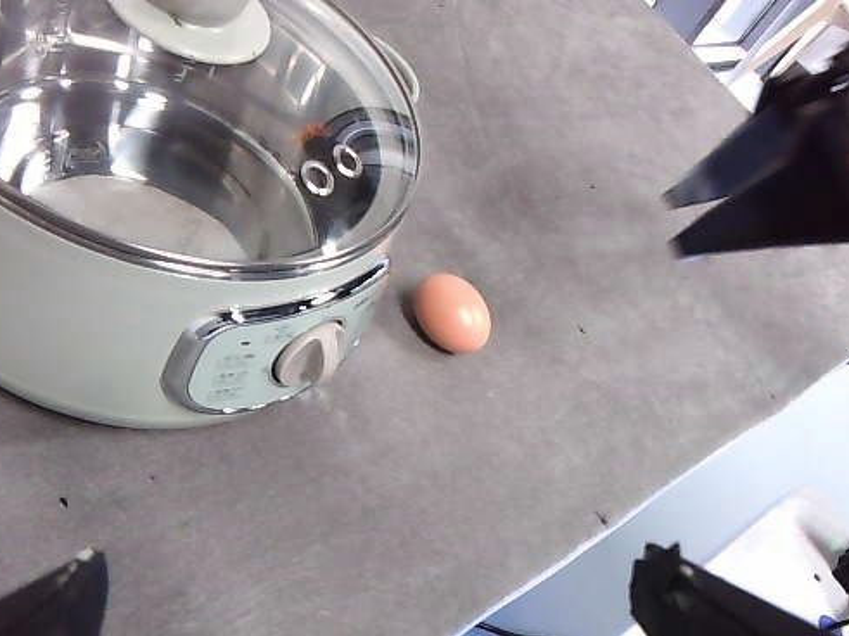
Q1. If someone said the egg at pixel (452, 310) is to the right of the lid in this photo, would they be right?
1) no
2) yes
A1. 2)

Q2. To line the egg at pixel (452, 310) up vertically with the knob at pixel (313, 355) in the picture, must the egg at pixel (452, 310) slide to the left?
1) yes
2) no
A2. 1)

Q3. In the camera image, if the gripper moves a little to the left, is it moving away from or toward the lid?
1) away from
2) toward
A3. 2)

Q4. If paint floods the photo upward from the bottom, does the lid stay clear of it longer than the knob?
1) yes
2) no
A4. 1)

